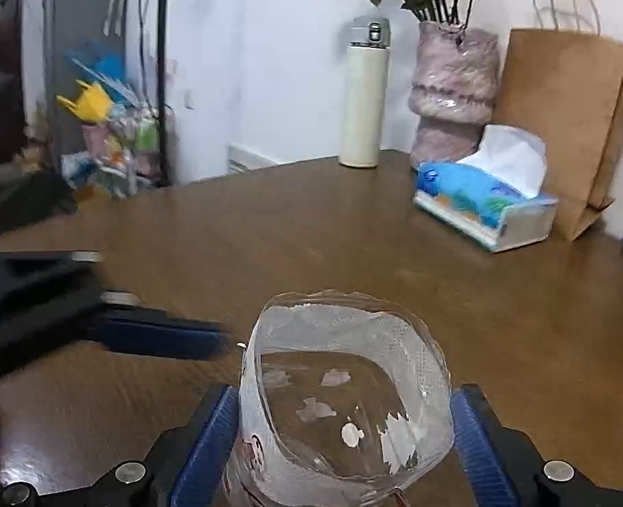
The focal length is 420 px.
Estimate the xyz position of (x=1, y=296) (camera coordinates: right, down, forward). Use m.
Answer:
(-0.106, 0.013, 0.113)

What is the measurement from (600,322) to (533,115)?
313mm

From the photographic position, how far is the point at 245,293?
1.042 ft

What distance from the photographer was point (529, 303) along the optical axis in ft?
1.039

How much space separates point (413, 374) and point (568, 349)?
202 mm

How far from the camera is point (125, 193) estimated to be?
1.756 meters

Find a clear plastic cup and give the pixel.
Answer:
(344,396)

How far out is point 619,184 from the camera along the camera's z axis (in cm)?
45.8

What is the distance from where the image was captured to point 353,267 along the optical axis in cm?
35.9

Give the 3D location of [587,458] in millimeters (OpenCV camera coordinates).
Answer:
(153, 113, 176)

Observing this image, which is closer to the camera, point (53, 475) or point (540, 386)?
point (53, 475)

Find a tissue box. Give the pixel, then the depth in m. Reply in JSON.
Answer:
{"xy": [488, 205], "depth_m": 0.388}

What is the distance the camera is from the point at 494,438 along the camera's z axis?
8.4 cm

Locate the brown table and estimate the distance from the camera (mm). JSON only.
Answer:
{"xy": [522, 321], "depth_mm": 293}

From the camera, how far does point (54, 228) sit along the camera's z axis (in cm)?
42.0

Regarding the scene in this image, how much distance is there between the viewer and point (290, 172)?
1.957 ft

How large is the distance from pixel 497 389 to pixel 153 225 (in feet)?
1.186

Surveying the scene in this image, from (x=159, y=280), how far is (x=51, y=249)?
0.154 m

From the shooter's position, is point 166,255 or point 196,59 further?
point 196,59

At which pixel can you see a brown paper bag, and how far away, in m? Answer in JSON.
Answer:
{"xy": [570, 109], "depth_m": 0.427}

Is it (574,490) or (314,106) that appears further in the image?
(314,106)

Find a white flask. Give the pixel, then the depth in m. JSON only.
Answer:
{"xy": [365, 96], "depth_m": 0.583}
